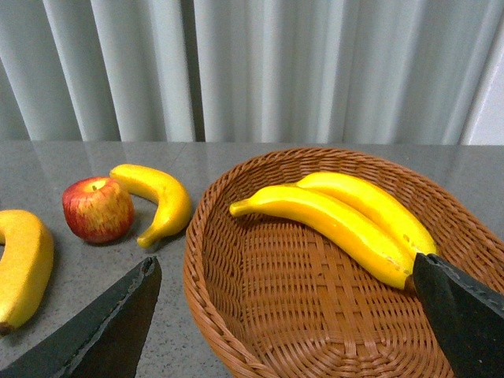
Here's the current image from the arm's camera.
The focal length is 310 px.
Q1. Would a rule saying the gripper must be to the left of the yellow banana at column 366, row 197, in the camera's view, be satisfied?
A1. yes

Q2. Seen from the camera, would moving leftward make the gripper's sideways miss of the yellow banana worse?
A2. yes

